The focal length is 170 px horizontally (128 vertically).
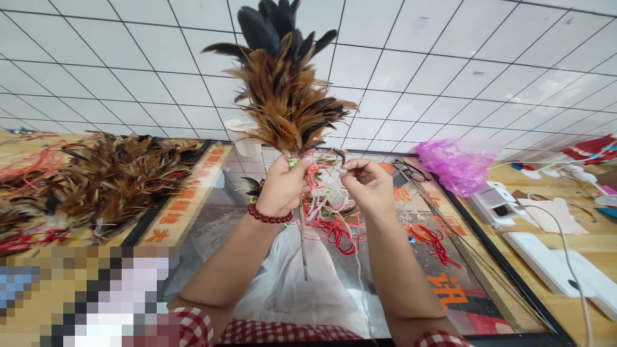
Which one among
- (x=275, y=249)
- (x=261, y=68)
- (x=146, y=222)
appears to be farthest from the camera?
(x=275, y=249)

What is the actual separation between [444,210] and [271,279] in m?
0.553

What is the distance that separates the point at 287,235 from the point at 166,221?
12.01 inches

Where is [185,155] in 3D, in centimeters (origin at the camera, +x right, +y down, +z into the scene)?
(-37.3, -7.3, 51.1)

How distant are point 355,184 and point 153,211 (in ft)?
1.493

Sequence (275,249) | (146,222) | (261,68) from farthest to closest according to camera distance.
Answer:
(275,249) > (146,222) > (261,68)

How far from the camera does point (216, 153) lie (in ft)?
1.806

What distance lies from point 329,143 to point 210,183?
41.2cm

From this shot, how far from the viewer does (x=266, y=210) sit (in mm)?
215

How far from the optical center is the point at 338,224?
1.287ft

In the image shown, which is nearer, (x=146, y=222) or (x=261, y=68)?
(x=261, y=68)

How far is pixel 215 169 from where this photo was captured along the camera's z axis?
0.505 metres

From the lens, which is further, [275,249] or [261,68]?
[275,249]

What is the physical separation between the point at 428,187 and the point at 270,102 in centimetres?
58.6

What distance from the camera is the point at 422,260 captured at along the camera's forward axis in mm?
371

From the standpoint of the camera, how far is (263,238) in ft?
0.759

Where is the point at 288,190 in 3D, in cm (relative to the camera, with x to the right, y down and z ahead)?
(-2.5, 2.8, 21.7)

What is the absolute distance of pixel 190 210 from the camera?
1.349ft

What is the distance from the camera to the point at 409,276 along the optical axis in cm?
24.5

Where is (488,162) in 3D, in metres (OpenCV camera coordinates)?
(0.533, -0.043, 0.488)

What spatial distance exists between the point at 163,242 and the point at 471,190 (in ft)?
2.680

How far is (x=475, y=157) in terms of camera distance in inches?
19.38

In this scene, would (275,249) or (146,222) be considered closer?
(146,222)
